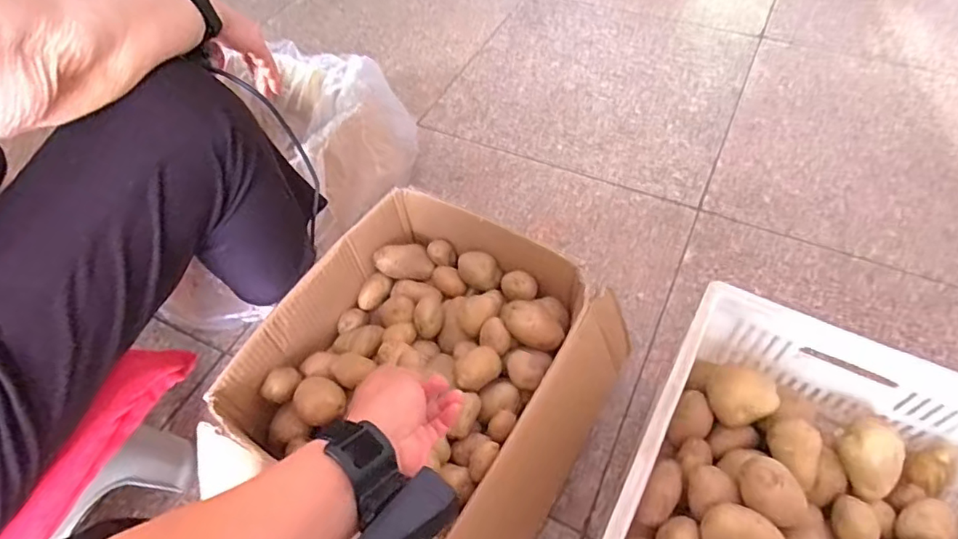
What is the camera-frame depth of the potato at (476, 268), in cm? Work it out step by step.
Edge pixels: (457, 270), (501, 270)
True size parallel to the image plane ≈ 6.3 cm
Size in pixels = 501 - 457 = 44 px
Focal length ≈ 550 px
Distance = focal length · true size / size in pixels = 550 · 6.3 / 44 = 78.8 cm
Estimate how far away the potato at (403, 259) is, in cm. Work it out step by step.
Edge pixels: (373, 264), (434, 264)
True size parallel to the image plane ≈ 9.0 cm
Size in pixels = 434 - 373 = 61 px
Distance = focal length · true size / size in pixels = 550 · 9.0 / 61 = 81.1 cm
